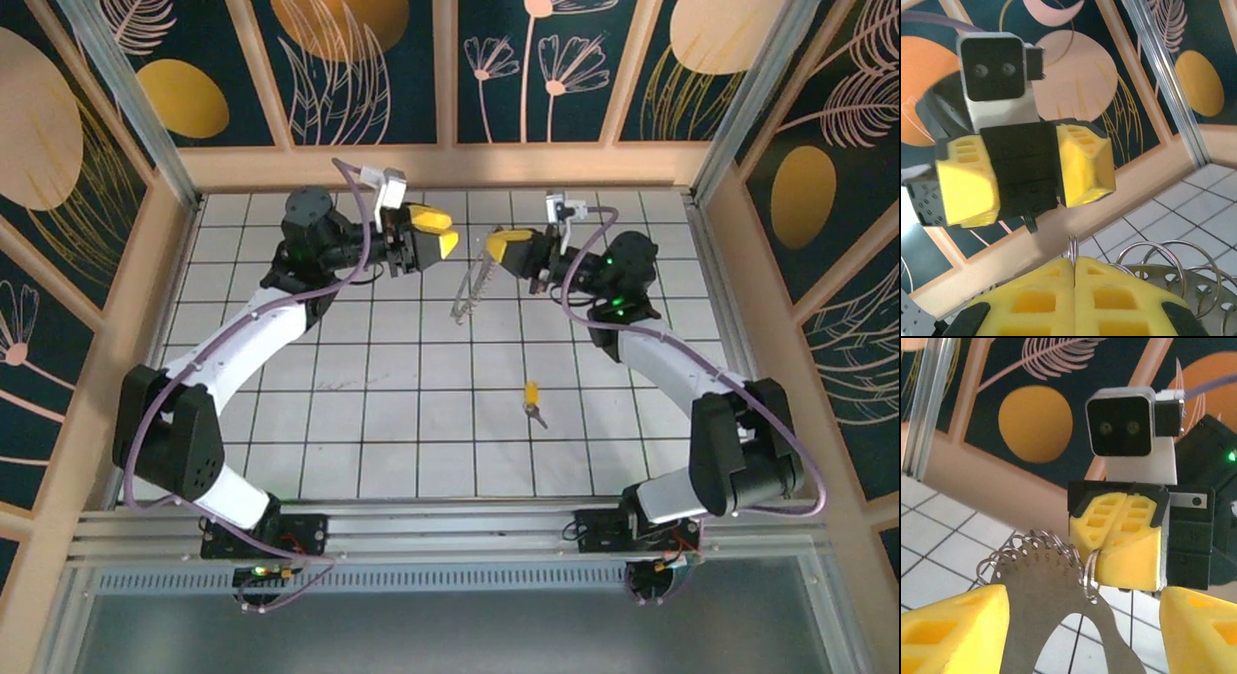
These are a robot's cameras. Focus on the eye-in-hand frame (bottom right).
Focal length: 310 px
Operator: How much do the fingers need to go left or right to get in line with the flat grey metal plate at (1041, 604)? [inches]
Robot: left by 0.7 inches
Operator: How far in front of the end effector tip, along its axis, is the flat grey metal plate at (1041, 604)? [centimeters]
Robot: 2.8 centimeters
